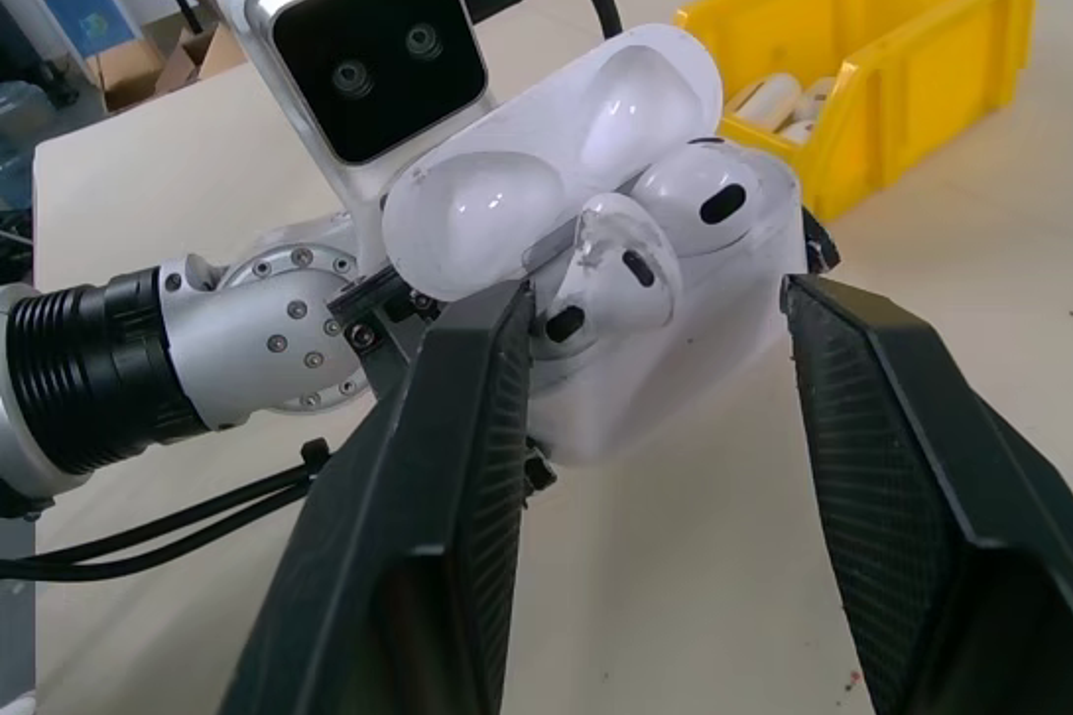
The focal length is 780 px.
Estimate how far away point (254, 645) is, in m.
0.05
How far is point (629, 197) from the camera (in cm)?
11.3
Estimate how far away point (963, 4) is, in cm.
34.4
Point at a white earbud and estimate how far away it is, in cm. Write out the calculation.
Pixel: (701, 194)
Endpoints: (671, 155), (738, 239)
Apparent size = sqrt((738 - 671)^2 + (239 - 155)^2) = 107 px
Actual size ≈ 1.6 cm
Depth = focal length * actual size / apparent size = 780 * 1.6 / 107 = 11.7 cm
